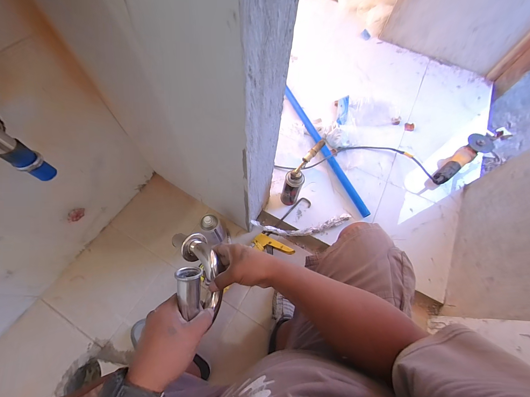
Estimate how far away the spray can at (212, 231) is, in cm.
76.9
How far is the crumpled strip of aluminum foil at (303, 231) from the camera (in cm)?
81.5
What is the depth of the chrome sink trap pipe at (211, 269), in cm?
41.2
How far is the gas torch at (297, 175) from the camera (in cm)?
79.4
